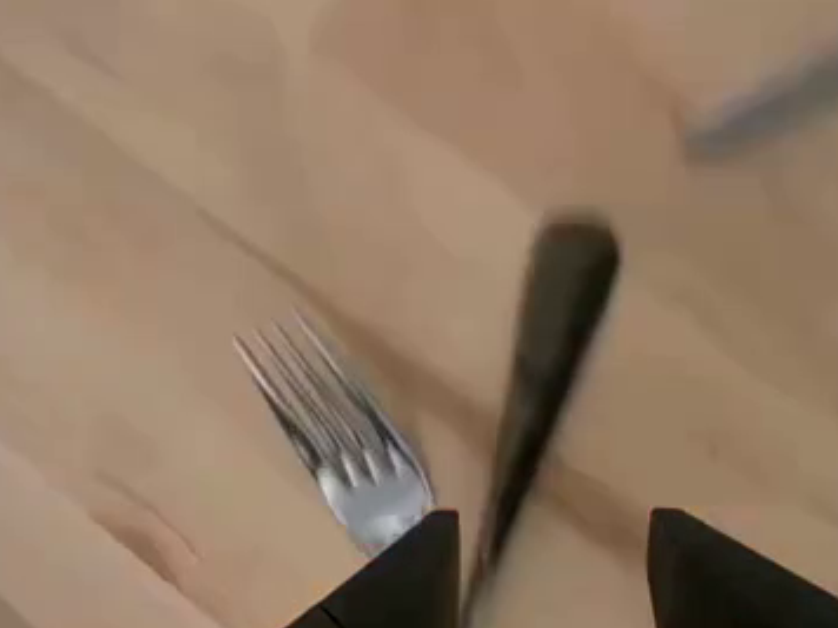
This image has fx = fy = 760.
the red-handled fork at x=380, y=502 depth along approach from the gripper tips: 7.3 centimetres
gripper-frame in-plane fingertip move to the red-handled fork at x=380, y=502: 3.8 centimetres left, then 3.3 centimetres down
